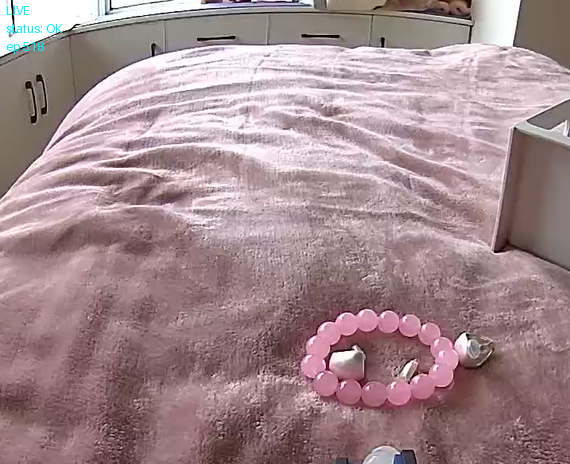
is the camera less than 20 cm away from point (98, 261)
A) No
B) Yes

A

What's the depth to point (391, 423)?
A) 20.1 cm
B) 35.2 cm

A

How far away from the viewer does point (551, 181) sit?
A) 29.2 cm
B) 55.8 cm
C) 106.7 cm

A

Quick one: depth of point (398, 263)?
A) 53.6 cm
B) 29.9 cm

B

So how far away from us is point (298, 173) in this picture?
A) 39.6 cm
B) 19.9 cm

A

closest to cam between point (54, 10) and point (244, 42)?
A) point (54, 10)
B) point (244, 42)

B

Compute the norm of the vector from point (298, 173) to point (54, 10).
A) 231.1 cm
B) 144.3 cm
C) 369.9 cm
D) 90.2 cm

A

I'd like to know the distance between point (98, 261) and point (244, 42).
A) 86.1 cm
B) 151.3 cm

B

